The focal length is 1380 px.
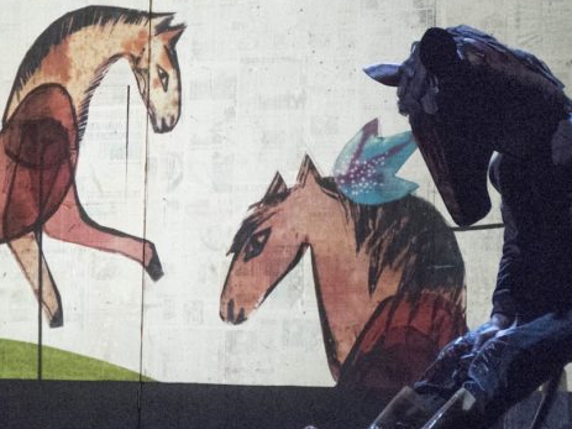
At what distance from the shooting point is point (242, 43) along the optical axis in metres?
6.21

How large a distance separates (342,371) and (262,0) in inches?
66.4

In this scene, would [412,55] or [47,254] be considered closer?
[412,55]

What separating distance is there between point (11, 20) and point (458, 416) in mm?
3805

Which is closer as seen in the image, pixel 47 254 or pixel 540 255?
pixel 540 255

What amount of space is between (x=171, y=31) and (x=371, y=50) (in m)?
0.95

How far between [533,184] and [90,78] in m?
3.10

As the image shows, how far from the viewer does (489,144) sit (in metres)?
3.74

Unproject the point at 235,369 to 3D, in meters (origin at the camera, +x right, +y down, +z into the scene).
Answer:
(-0.22, 0.68, 6.12)

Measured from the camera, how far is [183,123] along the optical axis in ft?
20.6

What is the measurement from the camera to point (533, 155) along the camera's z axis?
3.77 m

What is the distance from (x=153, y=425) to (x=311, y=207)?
120cm

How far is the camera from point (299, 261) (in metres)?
6.06

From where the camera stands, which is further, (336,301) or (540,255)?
(336,301)

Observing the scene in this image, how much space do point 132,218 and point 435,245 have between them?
1399 mm

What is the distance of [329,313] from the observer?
600 centimetres

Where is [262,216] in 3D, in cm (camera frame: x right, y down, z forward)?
(-10, 1, 613)

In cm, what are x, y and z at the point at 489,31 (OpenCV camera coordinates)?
(87, -78, 584)

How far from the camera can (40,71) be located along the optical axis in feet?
21.4

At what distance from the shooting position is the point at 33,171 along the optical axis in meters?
6.49

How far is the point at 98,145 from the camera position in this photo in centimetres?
638
